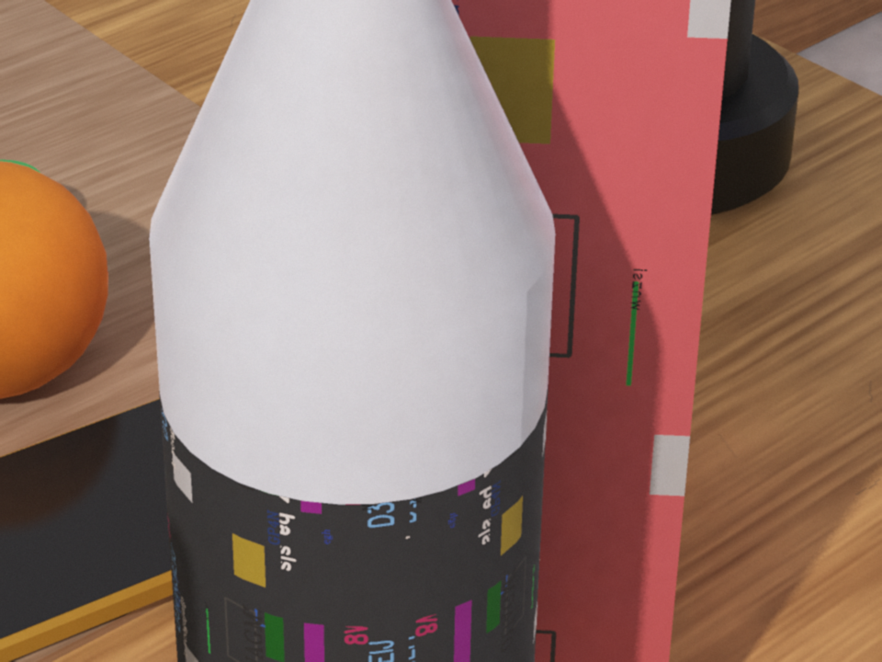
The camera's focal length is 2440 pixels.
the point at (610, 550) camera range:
0.55m
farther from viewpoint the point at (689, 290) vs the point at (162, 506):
The point at (162, 506)
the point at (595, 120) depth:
0.49m
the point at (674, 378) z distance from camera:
0.52m
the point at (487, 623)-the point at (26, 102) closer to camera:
The point at (487, 623)
